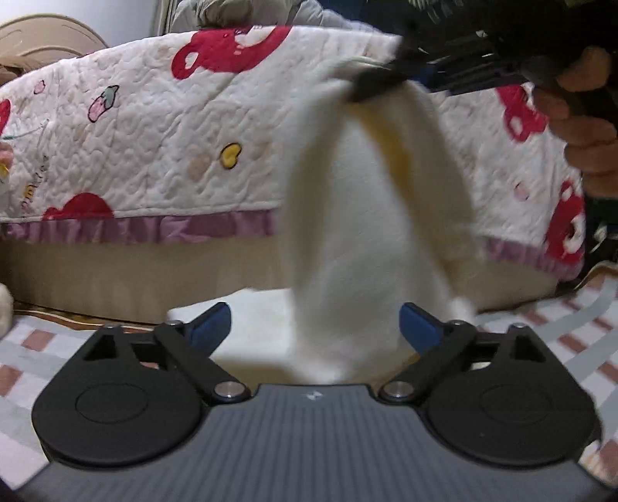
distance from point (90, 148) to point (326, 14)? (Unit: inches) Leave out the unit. 22.8
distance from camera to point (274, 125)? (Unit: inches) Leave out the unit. 16.1
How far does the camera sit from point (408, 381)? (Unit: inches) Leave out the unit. 2.5
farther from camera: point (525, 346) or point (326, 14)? point (326, 14)
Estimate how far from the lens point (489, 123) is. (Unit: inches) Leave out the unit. 18.6
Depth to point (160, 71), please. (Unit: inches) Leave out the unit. 14.7
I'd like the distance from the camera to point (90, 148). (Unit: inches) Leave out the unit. 14.3
